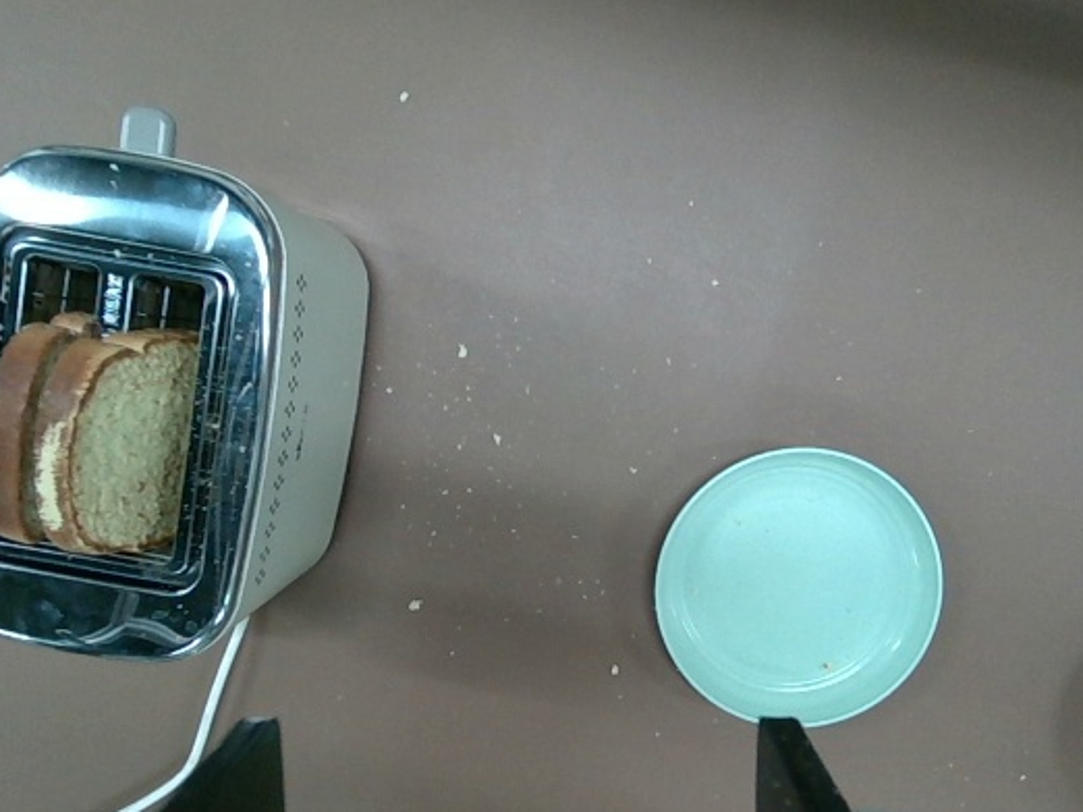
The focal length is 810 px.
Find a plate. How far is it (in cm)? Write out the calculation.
Position in the image: (799, 586)
Opposite edges: (656, 587), (940, 587)
Span in the image = 940 - 656 = 284 px
Physical span ≈ 19.9 cm
Depth = focal length * physical span / span in the image = 810 * 19.9 / 284 = 56.8 cm
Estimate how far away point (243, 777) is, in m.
0.133
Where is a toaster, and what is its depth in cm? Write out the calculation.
Position in the image: (131, 235)
Opposite edges: (118, 656), (185, 162)
Span in the image = sqrt((185 - 118)^2 + (656 - 162)^2) = 499 px
Physical span ≈ 24.5 cm
Depth = focal length * physical span / span in the image = 810 * 24.5 / 499 = 39.8 cm
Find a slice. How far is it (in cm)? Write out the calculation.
Position in the image: (117, 399)
Opposite edges: (97, 550), (124, 334)
Span in the image = sqrt((124 - 97)^2 + (550 - 334)^2) = 218 px
Physical span ≈ 10.0 cm
Depth = focal length * physical span / span in the image = 810 * 10.0 / 218 = 37.2 cm
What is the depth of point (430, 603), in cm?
58.0
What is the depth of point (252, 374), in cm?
38.7
